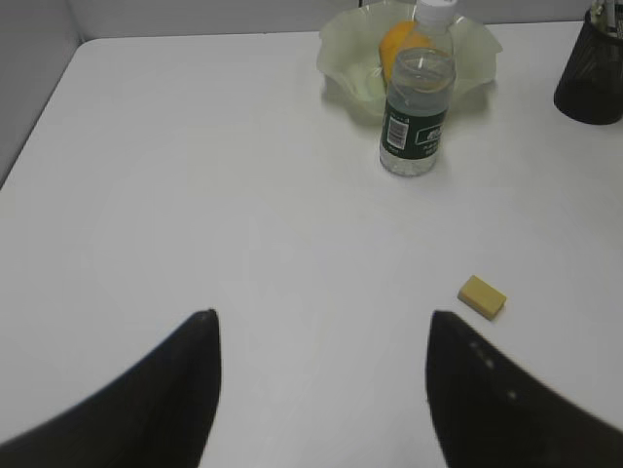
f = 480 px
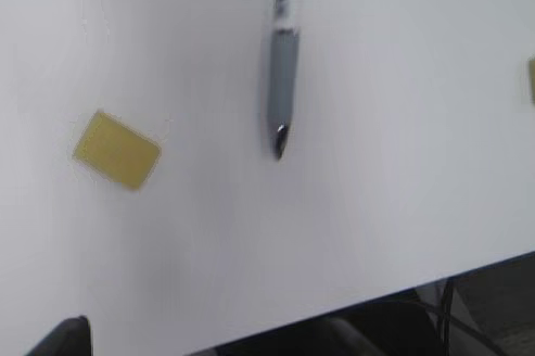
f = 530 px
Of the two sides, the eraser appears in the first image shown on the right.
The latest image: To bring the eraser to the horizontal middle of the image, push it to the right.
